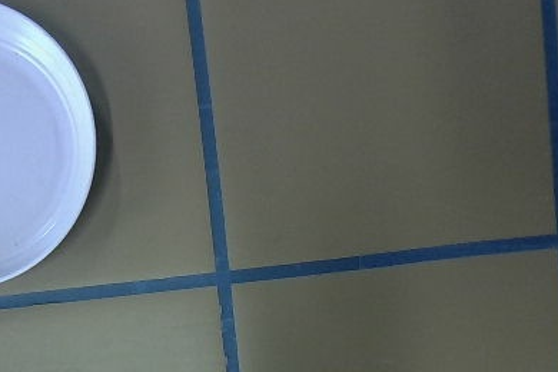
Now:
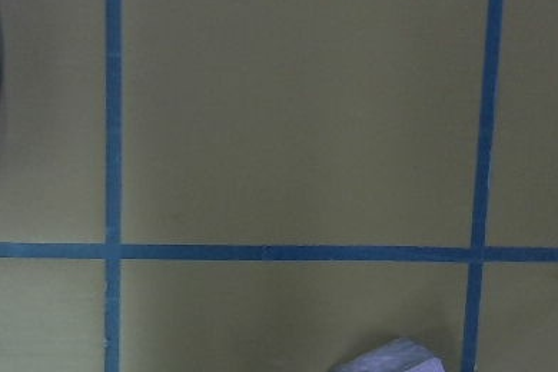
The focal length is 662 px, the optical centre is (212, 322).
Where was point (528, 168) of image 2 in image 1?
out of view
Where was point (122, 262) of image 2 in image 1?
[232, 287]
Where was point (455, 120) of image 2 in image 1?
[526, 118]
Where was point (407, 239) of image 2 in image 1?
[494, 233]
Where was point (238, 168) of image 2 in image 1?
[327, 189]
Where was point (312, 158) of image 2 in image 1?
[395, 171]
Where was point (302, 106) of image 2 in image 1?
[380, 126]
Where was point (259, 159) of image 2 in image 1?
[346, 179]
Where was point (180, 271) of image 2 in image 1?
[286, 288]
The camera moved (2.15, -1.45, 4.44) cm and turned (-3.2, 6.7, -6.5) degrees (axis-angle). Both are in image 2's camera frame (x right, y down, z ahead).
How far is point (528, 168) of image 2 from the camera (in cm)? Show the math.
Match in image 1: out of view, so can't triangulate
Depth by eye ≈ 43.2 cm
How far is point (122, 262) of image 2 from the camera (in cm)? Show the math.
Match in image 1: (232, 287)
Lens distortion: small
Corrected for the turn = (232, 287) rotated by (3.2, -6.7, 6.5) degrees = (160, 248)
Parallax in x = 160 − 122 = 38 px
Pixels from centre = 160 − 212 = -52 px
Depth = (focal length × move right − pixels from centre × move ahead) / parallax = (662 × 2.15 − (-52) × 4.44) / 38 = (1423.3 − (-230.88)) / 38 = 1654.18 / 38 = 43.5 cm
